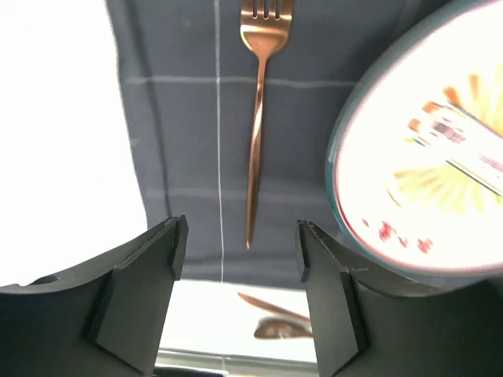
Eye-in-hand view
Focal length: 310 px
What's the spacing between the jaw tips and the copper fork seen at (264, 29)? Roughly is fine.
Looks like 4 in.

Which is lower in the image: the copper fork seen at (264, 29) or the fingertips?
In the image, the fingertips appear lower than the copper fork seen at (264, 29).

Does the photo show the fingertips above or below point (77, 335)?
The fingertips appear above point (77, 335) in the photo.

